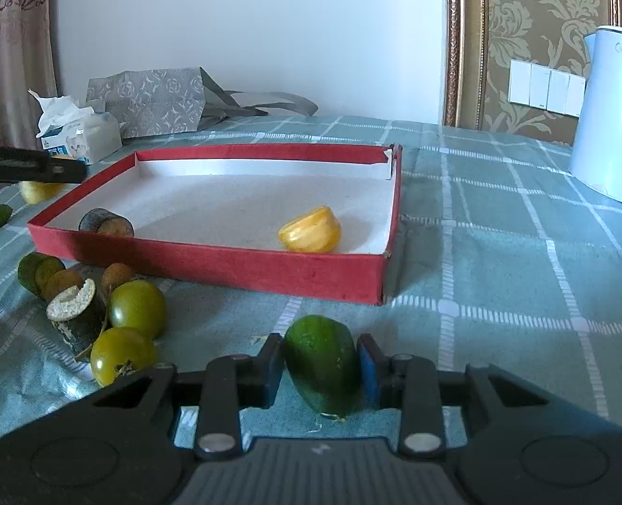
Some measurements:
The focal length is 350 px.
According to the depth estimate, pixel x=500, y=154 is 435 mm from the camera.
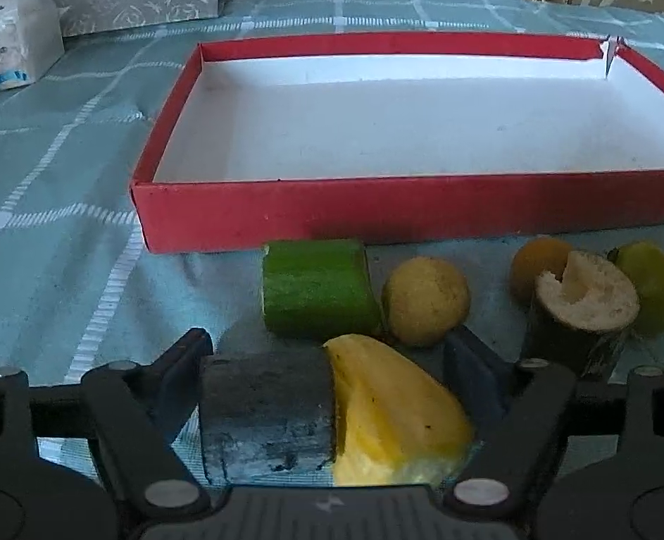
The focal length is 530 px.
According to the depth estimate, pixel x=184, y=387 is 123 mm from the camera.
